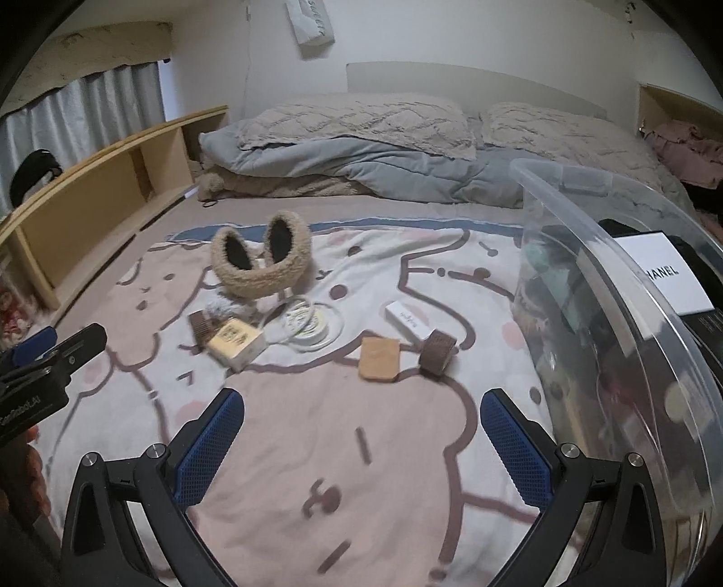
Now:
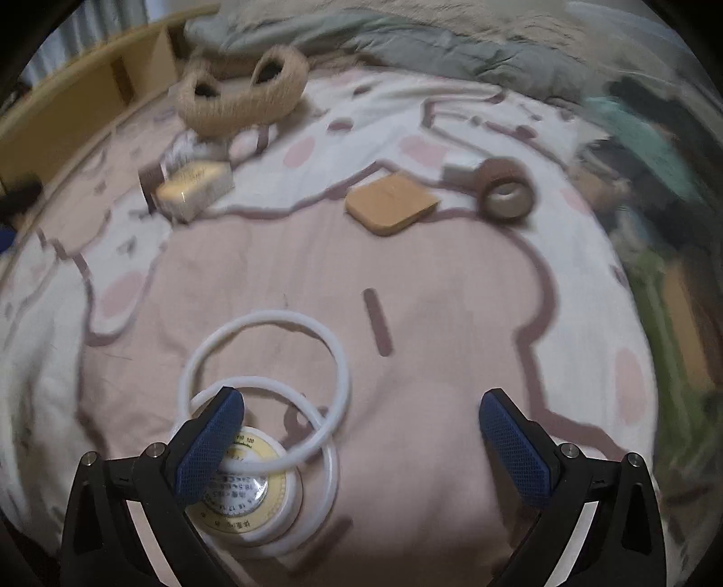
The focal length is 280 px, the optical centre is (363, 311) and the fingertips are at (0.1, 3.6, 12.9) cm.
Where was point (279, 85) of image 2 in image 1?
[292, 263]
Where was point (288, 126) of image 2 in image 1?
[299, 285]
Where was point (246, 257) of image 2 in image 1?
[285, 404]
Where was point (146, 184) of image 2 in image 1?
[198, 333]
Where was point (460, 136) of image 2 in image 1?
[426, 294]
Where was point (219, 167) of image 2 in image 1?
[256, 333]
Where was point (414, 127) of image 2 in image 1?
[392, 290]
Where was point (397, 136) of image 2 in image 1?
[379, 301]
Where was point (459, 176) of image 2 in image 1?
[419, 341]
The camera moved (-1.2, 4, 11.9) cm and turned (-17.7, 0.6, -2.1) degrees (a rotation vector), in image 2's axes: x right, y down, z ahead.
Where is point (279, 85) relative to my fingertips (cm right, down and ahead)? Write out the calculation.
Match in image 1: (292, 263)
Lens distortion: too large to triangulate
Estimated depth ≈ 18.0 cm
Right of the camera ≈ -7.5 cm
Down from the camera ≈ -20.2 cm
From the fingertips = (right, down, depth) - fingertips = (-7.5, -20.2, 18.0) - (0.1, 3.6, 12.9) = (-7.6, -23.8, 5.1) cm
Is that point where the fingertips would close? no
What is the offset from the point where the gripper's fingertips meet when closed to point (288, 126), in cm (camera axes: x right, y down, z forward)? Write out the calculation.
Match in image 1: (299, 285)
Lens distortion: too large to triangulate
Estimated depth ≈ 23.7 cm
Right of the camera ≈ -7.9 cm
Down from the camera ≈ -19.3 cm
From the fingertips = (right, down, depth) - fingertips = (-7.9, -19.3, 23.7) - (0.1, 3.6, 12.9) = (-8.0, -22.9, 10.8) cm
Is that point where the fingertips would close? no
